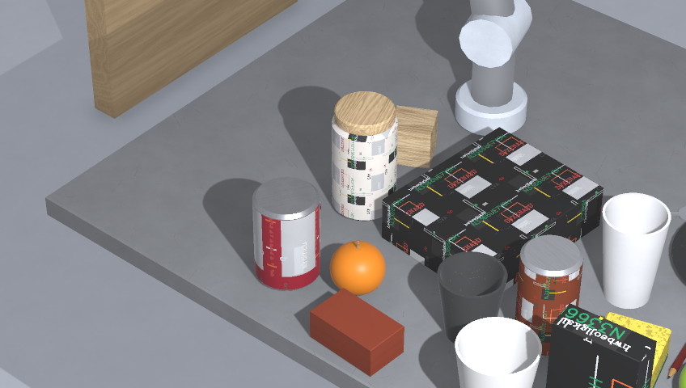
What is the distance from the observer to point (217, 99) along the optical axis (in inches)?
95.04

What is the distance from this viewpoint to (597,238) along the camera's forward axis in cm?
220.4

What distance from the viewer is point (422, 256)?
2.160 metres

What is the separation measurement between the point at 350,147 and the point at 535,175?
0.220 m

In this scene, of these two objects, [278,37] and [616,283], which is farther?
[278,37]

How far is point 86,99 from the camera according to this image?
3807 mm

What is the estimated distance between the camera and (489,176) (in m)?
2.199

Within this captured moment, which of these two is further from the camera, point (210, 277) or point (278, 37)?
point (278, 37)

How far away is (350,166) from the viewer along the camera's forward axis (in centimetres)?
217.4

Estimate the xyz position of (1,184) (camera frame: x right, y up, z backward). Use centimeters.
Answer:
(-64.2, 1.7, -359.4)

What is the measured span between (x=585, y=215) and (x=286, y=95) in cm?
44.6

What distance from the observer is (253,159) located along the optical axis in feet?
7.603

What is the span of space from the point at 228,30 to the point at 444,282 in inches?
76.78

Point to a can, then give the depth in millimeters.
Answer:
(286, 233), 2074 millimeters

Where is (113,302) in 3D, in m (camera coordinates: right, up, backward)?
(-0.400, -0.190, -3.338)

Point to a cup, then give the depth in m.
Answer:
(469, 289), 2.081 m

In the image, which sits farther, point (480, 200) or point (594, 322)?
point (480, 200)

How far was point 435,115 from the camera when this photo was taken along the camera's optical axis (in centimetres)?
230.1

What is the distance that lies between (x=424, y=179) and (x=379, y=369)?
265 mm
